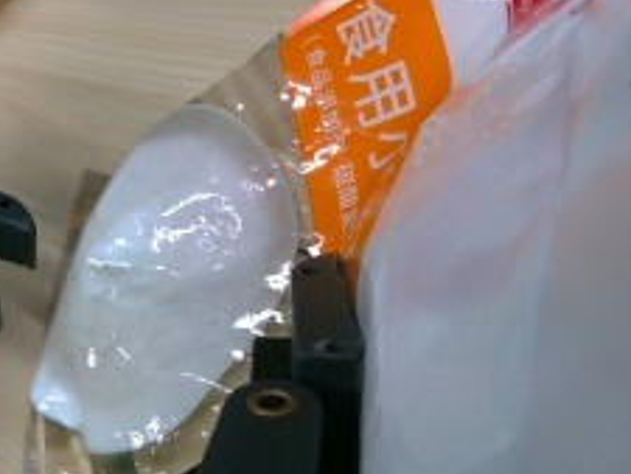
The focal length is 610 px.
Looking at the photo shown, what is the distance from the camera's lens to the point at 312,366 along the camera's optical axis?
2.96 inches

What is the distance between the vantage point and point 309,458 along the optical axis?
0.060 m

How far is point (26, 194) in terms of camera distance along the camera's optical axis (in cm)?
24.6

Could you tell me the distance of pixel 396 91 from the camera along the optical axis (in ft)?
0.415

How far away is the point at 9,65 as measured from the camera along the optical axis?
0.317 m

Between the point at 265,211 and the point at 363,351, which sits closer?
the point at 363,351

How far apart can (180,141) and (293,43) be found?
0.133 ft

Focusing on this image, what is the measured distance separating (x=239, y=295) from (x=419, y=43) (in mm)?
63

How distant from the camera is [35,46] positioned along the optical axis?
0.316 m

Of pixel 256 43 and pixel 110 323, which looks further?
pixel 256 43

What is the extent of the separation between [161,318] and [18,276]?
11.3 cm

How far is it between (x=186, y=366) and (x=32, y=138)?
189mm

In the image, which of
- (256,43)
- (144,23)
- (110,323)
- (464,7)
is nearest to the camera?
(464,7)

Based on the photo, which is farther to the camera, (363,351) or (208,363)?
(208,363)

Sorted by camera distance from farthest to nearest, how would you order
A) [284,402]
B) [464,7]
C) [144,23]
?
[144,23], [464,7], [284,402]

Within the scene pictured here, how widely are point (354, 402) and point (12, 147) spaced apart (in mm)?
250

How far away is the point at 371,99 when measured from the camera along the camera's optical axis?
0.129 meters

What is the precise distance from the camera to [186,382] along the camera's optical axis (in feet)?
0.401

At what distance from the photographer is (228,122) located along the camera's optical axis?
159mm

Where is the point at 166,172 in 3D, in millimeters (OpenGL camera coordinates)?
(-39, 17, -158)

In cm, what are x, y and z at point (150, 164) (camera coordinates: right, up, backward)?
(-4.4, 1.9, -16.2)

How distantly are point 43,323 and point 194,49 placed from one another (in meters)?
0.126

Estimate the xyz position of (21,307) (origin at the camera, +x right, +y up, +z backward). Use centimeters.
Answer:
(-10.5, -2.5, -21.1)
